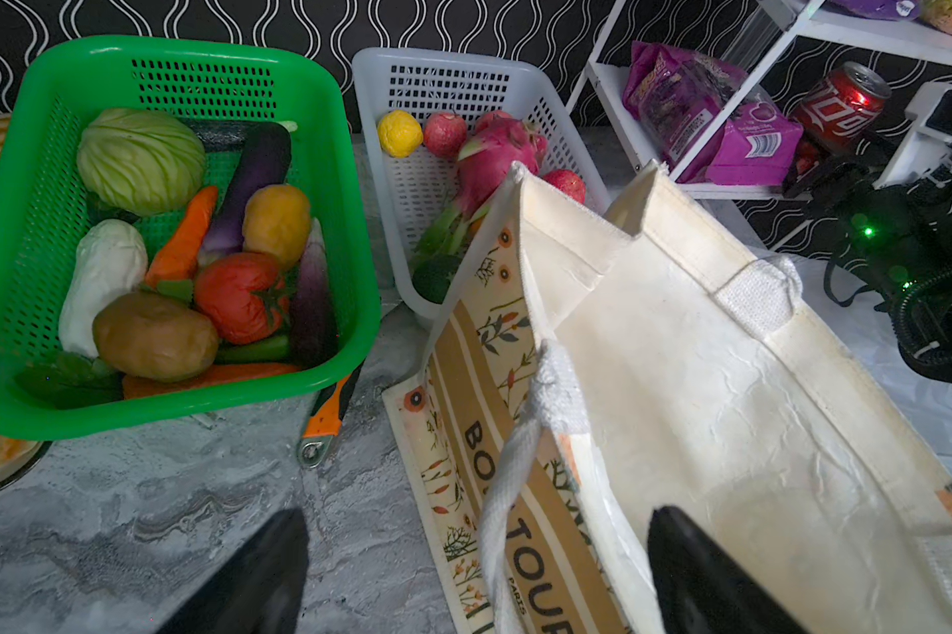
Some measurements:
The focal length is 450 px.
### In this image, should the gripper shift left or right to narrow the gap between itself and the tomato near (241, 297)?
left

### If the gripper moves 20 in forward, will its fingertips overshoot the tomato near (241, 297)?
yes

